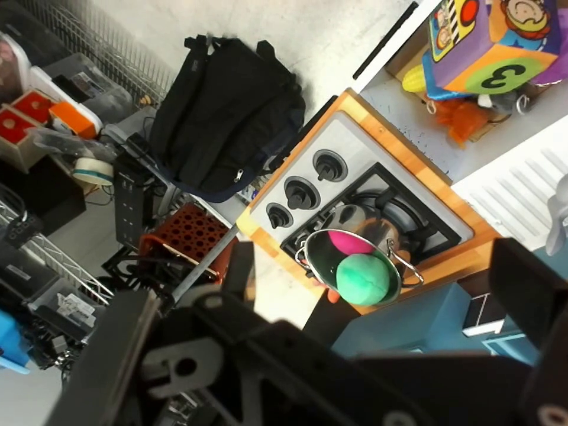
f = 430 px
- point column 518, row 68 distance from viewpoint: 36.7 cm.
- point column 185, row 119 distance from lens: 122.1 cm.
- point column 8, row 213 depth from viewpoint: 111.1 cm.
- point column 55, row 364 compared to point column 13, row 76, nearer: Point column 55, row 364.
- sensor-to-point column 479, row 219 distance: 51.0 cm.
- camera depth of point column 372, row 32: 98.8 cm.
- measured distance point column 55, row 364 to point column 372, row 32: 110.5 cm.
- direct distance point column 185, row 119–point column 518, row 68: 98.6 cm.
